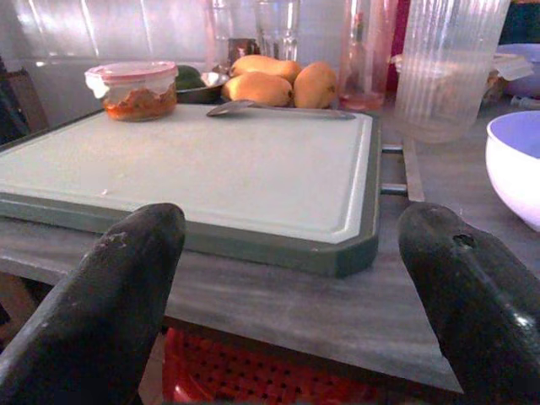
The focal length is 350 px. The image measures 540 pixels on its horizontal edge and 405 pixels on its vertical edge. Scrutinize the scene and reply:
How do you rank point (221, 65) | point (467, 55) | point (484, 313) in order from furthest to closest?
point (221, 65) > point (467, 55) > point (484, 313)

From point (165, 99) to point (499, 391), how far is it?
43.7cm

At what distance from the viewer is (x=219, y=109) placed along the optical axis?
16.94 inches

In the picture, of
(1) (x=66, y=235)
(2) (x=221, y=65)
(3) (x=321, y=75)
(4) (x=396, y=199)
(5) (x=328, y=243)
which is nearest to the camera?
(5) (x=328, y=243)

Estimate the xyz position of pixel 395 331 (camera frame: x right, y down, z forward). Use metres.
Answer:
(0.061, 0.064, 0.170)

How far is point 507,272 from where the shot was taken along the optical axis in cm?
6.4

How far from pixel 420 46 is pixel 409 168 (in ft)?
0.490

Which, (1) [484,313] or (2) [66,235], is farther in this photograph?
(2) [66,235]

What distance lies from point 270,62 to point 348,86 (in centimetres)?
12.7

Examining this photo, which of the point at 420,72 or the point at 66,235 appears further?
the point at 420,72

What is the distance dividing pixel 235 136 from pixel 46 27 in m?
0.827

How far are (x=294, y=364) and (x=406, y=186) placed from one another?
0.161 m

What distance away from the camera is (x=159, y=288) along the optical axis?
8.2cm

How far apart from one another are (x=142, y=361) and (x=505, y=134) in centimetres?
28.4

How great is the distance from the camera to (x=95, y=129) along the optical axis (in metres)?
0.401

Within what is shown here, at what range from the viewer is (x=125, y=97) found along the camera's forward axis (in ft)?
1.323

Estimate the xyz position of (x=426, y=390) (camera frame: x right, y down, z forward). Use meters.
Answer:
(0.072, 0.087, 0.157)

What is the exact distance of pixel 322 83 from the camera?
1.549ft

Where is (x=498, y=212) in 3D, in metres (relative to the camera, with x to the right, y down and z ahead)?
(0.172, 0.006, 0.257)

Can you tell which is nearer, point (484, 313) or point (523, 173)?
point (484, 313)

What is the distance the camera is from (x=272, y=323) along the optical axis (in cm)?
17.7

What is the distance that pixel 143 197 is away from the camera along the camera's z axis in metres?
0.248

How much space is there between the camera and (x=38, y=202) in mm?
245
